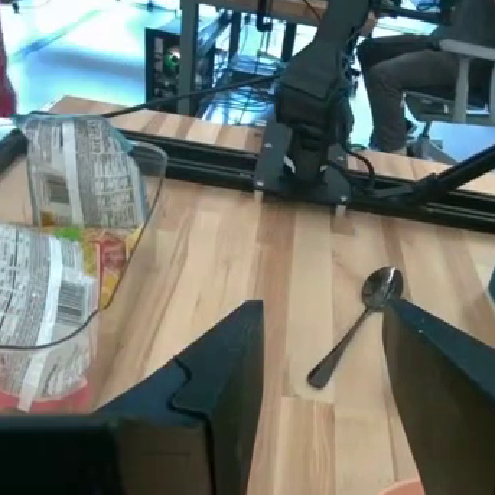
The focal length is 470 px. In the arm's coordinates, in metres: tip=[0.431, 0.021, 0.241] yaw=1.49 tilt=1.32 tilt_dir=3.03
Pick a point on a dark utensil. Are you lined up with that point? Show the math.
Dark utensil: at (383, 285)
Going straight down, the gripper lands: below the picture
Gap right in the picture ≈ 0.118 m
Gap up in the picture ≈ 0.297 m
Picture right, in the arm's axes = (cos(yaw), sin(yaw)) = (cos(1.49), sin(1.49)) = (0.081, 0.997)
Picture up, in the arm's axes = (-sin(yaw), cos(yaw)) = (-0.997, 0.081)
Move = gap right × picture right + gap up × picture up = 0.118 × (0.081, 0.997) + 0.297 × (-0.997, 0.081) = (-0.287, 0.142) m
New position = tip + move = (0.431, 0.021) + (-0.287, 0.142) = (0.144, 0.163) m
Distance to move = √((-0.287)² + 0.142²) = 0.320 m
Lined up (within 0.02 m)? 0.320 ≥ 0.02, so no
